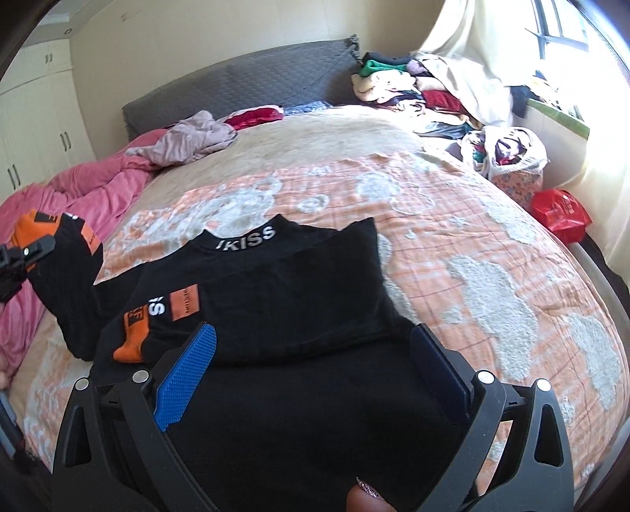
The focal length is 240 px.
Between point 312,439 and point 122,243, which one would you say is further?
point 122,243

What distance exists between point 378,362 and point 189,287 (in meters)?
0.248

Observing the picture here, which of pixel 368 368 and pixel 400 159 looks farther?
pixel 400 159

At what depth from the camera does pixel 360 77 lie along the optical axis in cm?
144.9

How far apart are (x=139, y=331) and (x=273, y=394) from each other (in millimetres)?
196

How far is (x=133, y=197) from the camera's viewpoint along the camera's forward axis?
2.425 feet

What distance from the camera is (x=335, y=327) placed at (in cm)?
22.7

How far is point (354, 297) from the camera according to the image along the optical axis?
0.246 m

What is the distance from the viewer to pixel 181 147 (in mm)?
921

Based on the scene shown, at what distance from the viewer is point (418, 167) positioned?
19.88 inches

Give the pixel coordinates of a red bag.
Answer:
(561, 210)

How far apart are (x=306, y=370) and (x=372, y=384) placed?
0.060m

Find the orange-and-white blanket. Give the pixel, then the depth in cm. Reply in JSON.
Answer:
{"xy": [452, 236], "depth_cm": 30.8}

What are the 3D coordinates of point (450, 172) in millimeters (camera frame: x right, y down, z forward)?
(313, -196, 462)

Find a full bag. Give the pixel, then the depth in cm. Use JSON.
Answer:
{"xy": [508, 154], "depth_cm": 89.1}

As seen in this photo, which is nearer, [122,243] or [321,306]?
[321,306]

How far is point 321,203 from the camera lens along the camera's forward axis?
0.432 m

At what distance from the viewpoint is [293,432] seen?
0.152 m

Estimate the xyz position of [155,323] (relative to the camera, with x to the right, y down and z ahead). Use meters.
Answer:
(-0.200, 0.083, 0.252)

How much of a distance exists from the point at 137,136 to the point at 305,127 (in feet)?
5.721
